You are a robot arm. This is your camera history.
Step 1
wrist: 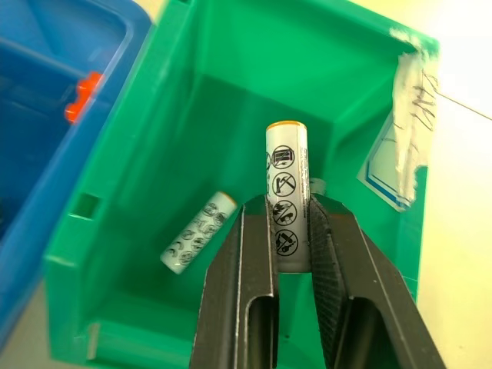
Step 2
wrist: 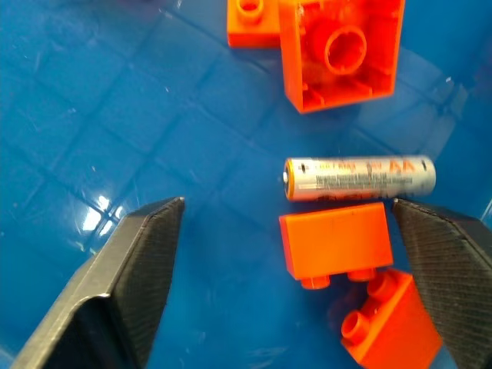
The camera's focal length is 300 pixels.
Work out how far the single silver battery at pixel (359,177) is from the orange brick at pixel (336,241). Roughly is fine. Approx. 2 centimeters.
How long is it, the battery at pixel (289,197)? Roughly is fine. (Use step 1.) Approx. 5 centimeters.
